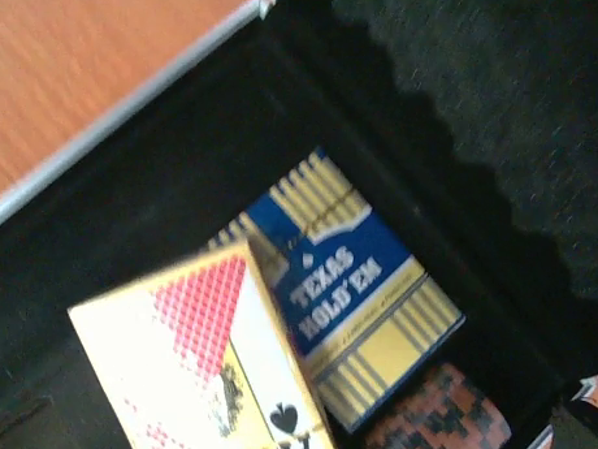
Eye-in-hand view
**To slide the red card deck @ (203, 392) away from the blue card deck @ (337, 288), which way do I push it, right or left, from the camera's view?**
Left.

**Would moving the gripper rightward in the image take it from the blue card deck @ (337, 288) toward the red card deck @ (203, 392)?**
No.

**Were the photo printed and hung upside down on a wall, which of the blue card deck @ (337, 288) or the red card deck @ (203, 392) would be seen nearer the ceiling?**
The red card deck.

